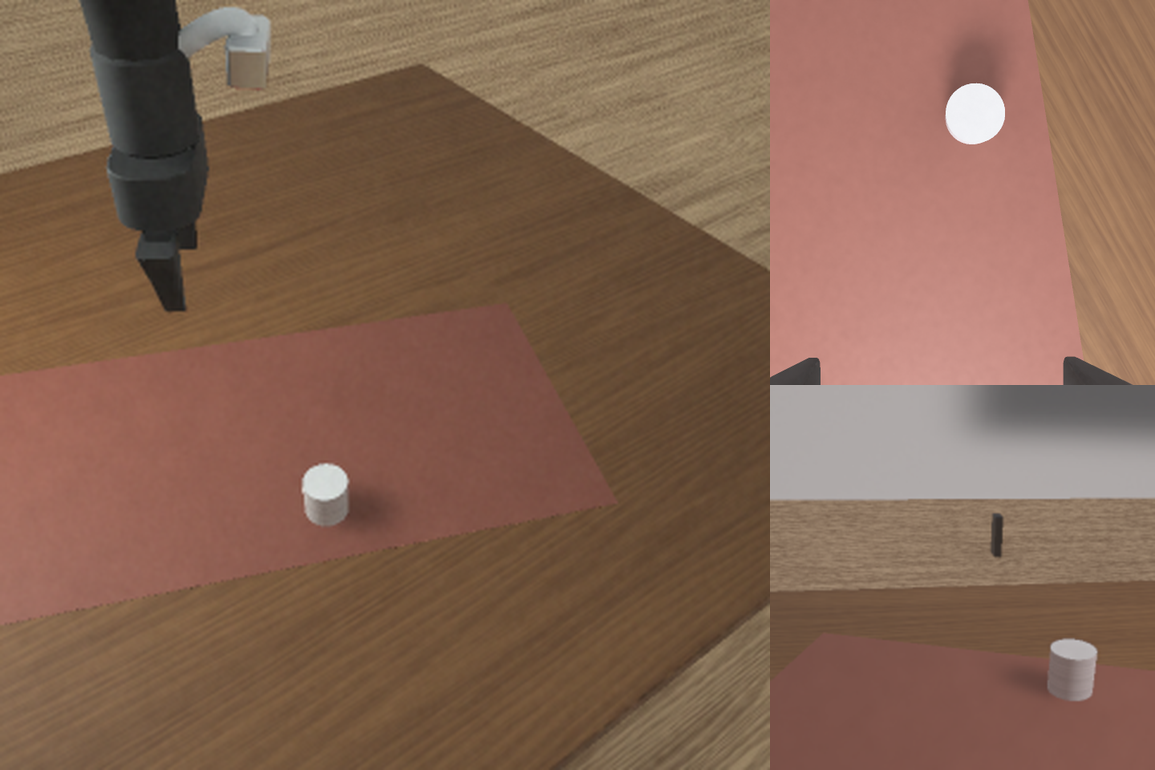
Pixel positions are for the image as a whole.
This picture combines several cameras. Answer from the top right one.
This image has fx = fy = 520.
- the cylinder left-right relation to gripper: right
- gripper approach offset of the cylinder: 21.2cm
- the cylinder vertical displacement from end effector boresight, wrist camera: 9.9cm up
